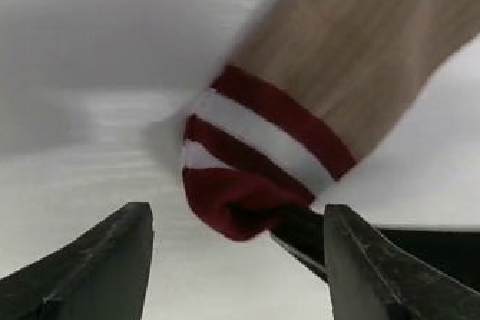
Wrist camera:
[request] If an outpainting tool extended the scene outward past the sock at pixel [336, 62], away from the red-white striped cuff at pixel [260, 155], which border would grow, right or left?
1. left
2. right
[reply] 2
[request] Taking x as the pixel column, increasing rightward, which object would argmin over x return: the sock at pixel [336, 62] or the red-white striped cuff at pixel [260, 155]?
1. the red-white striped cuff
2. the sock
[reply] 1
